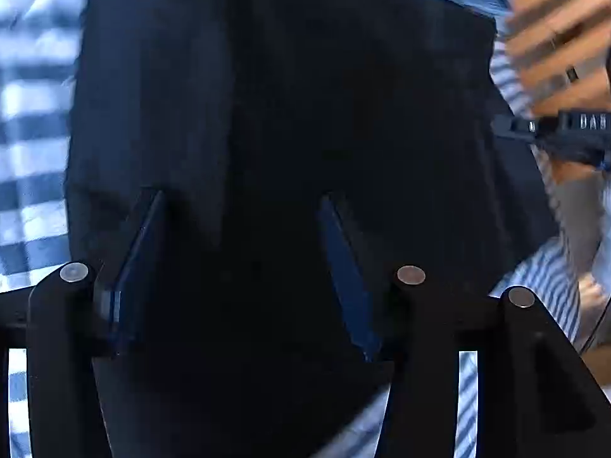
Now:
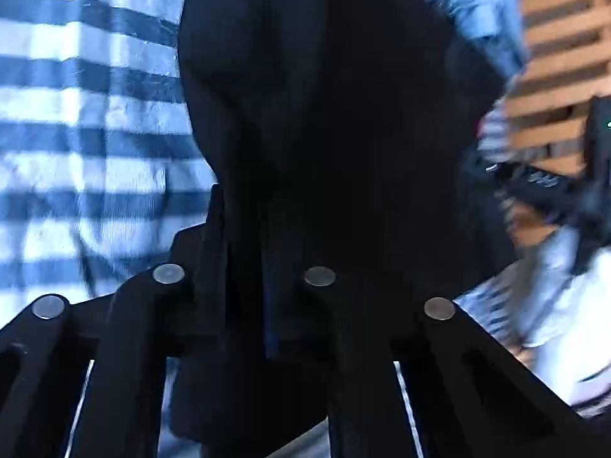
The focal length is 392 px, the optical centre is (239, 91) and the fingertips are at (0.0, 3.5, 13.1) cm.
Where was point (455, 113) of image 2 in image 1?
[452, 82]
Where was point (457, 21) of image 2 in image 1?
out of view
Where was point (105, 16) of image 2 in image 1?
out of view
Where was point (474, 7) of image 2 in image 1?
out of view
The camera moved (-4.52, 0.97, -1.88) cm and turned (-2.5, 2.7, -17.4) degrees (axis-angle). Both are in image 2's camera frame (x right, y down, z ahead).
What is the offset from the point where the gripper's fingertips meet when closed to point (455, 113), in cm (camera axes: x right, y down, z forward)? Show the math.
Match in image 1: (452, 82)
Lens distortion: too large to triangulate
Depth ≈ 24.6 cm
Right of the camera ≈ 15.2 cm
Down from the camera ≈ 1.6 cm
From the fingertips = (right, down, depth) − fingertips = (15.2, 1.6, 24.6) − (0.0, 3.5, 13.1) = (15.2, -1.9, 11.5) cm
Between the fingers? no
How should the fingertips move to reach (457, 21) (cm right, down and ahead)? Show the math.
Match in image 1: out of view, so can't triangulate
Depth ≈ 29.2 cm
Right of the camera ≈ 18.5 cm
Down from the camera ≈ -5.9 cm
From the fingertips = (right, down, depth) − fingertips = (18.5, -5.9, 29.2) − (0.0, 3.5, 13.1) = (18.5, -9.4, 16.1) cm
Between the fingers? no
